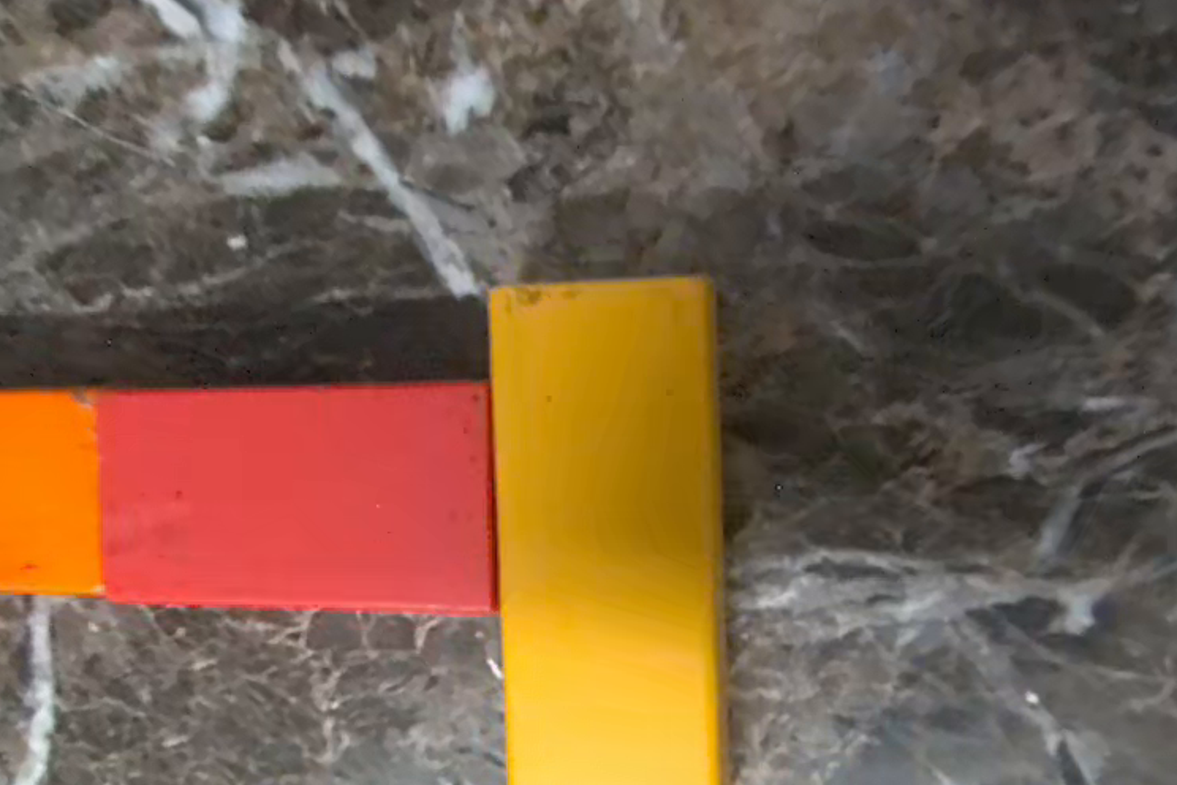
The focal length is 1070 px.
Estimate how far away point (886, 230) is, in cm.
14.5
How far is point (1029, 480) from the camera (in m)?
0.142
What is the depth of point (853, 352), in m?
0.147
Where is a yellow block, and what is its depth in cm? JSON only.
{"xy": [601, 353], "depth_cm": 14.0}
